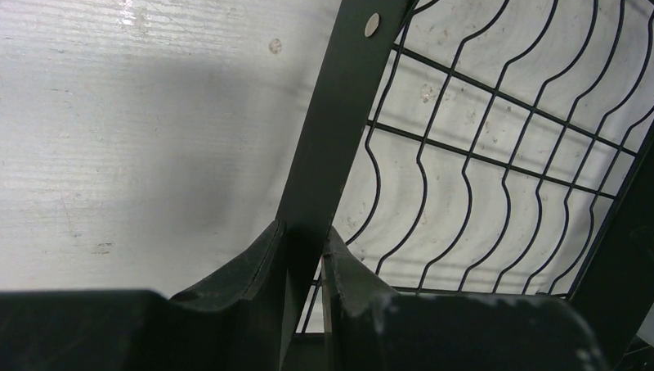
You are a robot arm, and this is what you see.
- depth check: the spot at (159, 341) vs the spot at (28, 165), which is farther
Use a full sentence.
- From the camera's viewpoint, the farther of the spot at (159, 341) and the spot at (28, 165) is the spot at (28, 165).
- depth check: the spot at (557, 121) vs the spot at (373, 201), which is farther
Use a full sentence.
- From the camera's viewpoint, the farther of the spot at (557, 121) and the spot at (373, 201) is the spot at (557, 121).
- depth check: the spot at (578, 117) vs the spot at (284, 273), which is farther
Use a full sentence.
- From the camera's viewpoint, the farther of the spot at (578, 117) and the spot at (284, 273) is the spot at (578, 117).
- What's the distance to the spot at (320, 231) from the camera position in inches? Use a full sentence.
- The spot at (320, 231) is at a depth of 4.9 in.
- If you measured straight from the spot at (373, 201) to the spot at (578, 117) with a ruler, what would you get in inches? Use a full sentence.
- Going straight from the spot at (373, 201) to the spot at (578, 117) covers 7.3 in.
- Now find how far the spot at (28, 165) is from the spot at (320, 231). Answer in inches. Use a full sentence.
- The real-world distance between the spot at (320, 231) and the spot at (28, 165) is approximately 5.0 in.
